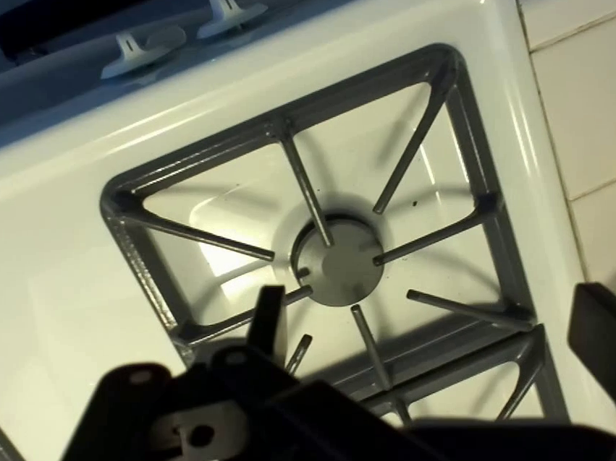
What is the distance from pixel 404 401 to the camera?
42.1cm

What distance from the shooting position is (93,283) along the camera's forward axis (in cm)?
37.9

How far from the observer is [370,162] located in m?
0.403

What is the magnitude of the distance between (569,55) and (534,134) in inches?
2.26

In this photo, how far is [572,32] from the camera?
36.0 cm

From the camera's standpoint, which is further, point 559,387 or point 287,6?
point 559,387

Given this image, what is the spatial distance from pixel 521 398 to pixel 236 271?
246 mm

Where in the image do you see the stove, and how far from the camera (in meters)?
[32, 264], 0.370 meters

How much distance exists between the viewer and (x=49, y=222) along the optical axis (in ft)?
1.183

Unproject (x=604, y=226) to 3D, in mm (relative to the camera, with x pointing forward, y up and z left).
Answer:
(399, 3, -228)

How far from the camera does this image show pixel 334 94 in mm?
351

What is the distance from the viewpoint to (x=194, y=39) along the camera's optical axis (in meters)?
0.409

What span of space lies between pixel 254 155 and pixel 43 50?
0.929 meters

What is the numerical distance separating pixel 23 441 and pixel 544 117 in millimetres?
456

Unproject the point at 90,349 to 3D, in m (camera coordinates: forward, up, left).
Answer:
(0.394, -0.087, 0.158)

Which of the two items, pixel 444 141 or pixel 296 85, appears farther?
pixel 444 141

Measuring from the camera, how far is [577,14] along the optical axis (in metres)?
0.357

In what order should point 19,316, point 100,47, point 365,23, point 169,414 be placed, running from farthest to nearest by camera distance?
point 100,47
point 19,316
point 365,23
point 169,414
